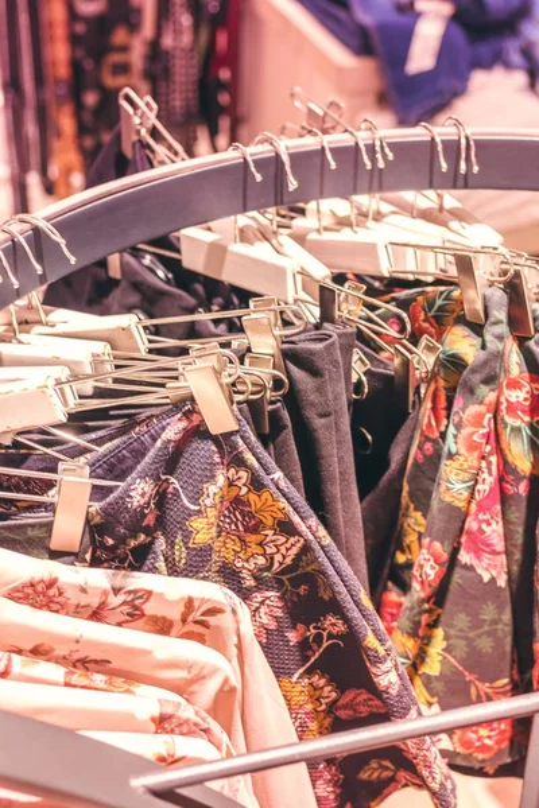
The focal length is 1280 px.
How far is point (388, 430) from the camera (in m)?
1.018
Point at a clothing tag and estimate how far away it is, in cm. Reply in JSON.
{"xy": [426, 43], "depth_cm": 182.1}
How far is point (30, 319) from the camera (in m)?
0.978
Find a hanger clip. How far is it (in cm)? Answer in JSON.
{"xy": [70, 507], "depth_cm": 83.7}
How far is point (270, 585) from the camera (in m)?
0.889
